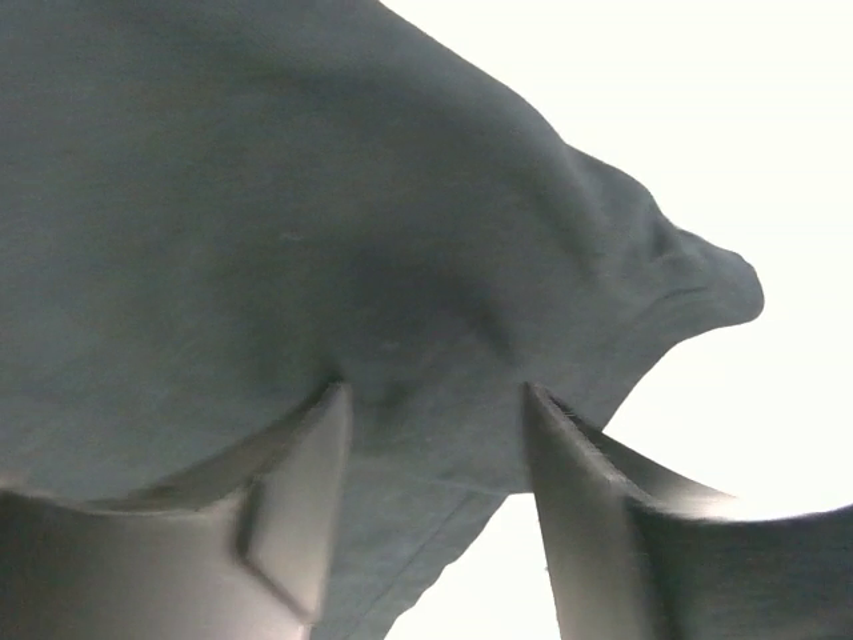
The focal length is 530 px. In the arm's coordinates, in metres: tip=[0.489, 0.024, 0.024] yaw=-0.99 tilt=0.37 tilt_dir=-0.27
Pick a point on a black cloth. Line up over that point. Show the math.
Black cloth: at (264, 200)
Where the gripper would land: (423, 369)
Gap right in the image: about -0.035 m
Gap up in the image: about 0.058 m
Image right, in the arm's axes = (cos(yaw), sin(yaw)) = (cos(-0.99), sin(-0.99)) = (0.549, -0.836)
Image up, in the arm's axes = (-sin(yaw), cos(yaw)) = (0.836, 0.549)
Move = gap right * image right + gap up * image up = -0.035 * (0.549, -0.836) + 0.058 * (0.836, 0.549) = (0.029, 0.061) m
Target = tip + move = (0.489, 0.024) + (0.029, 0.061) = (0.518, 0.085) m
Distance to move = sqrt(0.029^2 + 0.061^2) = 0.068 m
Lined up before the move (within 0.02 m)? 0.068 >= 0.02, so no
